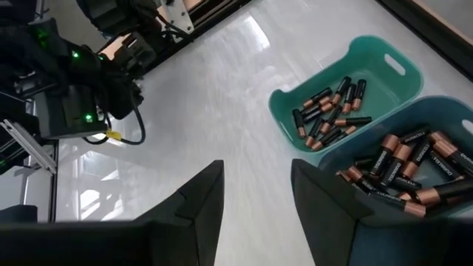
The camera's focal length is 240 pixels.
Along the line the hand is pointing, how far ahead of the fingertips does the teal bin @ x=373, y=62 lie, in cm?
roughly 21.9 centimeters
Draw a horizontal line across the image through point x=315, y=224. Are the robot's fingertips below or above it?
above
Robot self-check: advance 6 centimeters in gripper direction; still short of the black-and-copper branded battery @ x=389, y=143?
yes
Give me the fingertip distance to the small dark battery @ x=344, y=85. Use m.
roughly 0.266 meters
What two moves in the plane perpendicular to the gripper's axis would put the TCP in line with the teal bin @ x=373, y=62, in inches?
right by 6.4 inches; up by 1.2 inches
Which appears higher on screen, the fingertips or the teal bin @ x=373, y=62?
the teal bin @ x=373, y=62
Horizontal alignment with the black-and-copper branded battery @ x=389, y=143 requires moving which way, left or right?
right
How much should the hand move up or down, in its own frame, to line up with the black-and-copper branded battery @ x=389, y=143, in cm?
down by 4.8 centimeters
